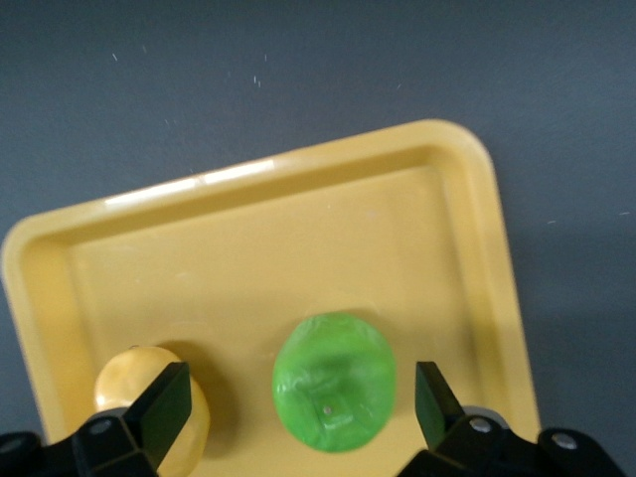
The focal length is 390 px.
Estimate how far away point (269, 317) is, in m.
0.271
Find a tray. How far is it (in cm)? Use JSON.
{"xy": [379, 226], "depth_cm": 25.6}
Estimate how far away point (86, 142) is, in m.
0.277
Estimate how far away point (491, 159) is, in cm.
24.9
